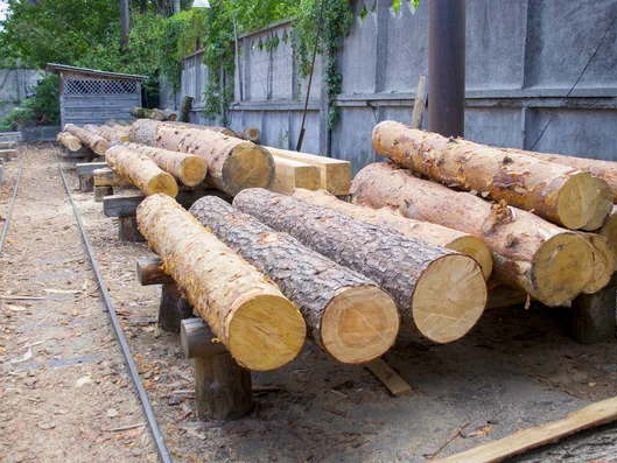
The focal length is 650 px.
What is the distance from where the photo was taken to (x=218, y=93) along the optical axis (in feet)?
63.8

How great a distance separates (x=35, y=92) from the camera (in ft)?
93.6

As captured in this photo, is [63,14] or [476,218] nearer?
[476,218]

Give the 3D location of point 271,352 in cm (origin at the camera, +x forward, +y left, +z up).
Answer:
(335, 19, -62)

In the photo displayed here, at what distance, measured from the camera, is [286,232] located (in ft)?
16.6

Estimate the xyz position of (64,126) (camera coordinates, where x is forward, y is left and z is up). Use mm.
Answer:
(22413, 8348, 3595)

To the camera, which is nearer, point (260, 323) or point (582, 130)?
point (260, 323)

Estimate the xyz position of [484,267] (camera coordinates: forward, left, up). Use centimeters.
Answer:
(431, -116, -24)

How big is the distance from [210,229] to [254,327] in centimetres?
211

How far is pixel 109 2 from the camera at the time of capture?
36.5 metres

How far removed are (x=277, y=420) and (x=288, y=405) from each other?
0.74 feet

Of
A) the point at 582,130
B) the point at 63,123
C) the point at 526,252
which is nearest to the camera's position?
the point at 526,252

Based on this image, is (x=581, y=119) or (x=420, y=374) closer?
(x=420, y=374)

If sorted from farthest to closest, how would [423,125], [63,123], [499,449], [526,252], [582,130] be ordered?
[63,123] > [423,125] > [582,130] > [526,252] > [499,449]

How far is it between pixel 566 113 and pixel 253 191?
11.6 ft

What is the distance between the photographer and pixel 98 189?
484 inches

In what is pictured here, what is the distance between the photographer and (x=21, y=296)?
6.79 meters

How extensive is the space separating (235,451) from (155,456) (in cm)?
45

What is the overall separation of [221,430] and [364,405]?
95 centimetres

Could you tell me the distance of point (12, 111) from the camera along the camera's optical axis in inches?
1140

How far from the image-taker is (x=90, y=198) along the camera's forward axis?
12965 millimetres

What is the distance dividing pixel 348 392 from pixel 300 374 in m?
0.45

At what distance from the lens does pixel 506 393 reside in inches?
171
